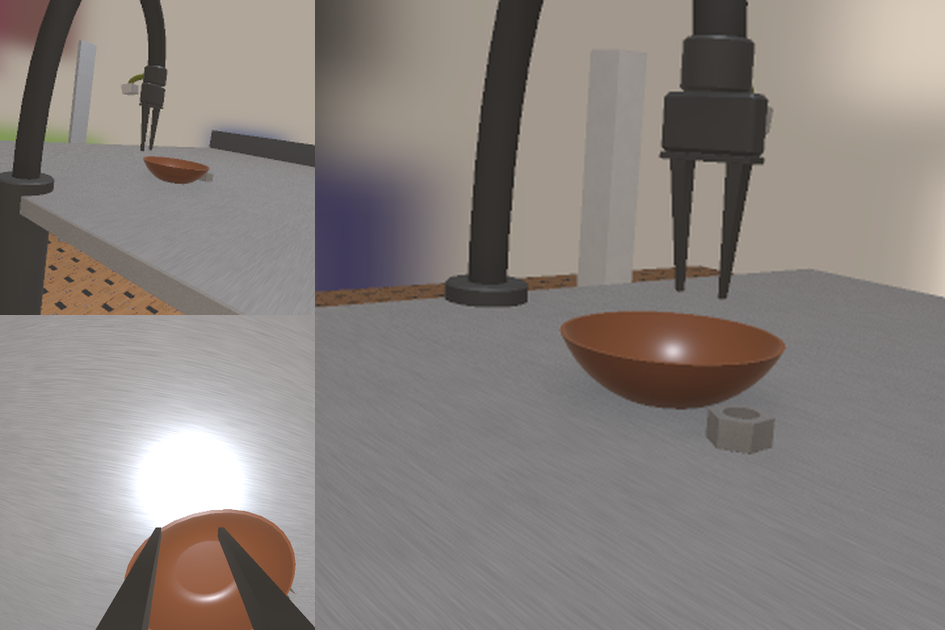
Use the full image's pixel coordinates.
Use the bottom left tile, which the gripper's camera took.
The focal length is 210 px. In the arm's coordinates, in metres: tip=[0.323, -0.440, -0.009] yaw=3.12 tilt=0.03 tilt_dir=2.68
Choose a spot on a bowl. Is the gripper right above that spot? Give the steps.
Bowl: at (206, 577)
Spot straight below the gripper: (187, 520)
Gap right in the image ≈ 0.026 m
Gap up in the image ≈ -0.085 m
Image right, in the arm's axes = (cos(yaw), sin(yaw)) = (cos(3.12), sin(3.12)) = (-1.000, 0.022)
Image up, in the arm's axes = (-sin(yaw), cos(yaw)) = (-0.022, -1.000)
Move = gap right · image right + gap up · image up = 0.026 · (-1.000, 0.022) + (-0.085) · (-0.022, -1.000) = (-0.024, 0.086) m
Target = tip + move = (0.323, -0.440) + (-0.024, 0.086) = (0.299, -0.354) m
Distance to move = √((-0.024)² + 0.086²) = 0.089 m
Lined up (within 0.02 m)? 0.089 ≥ 0.02, so no
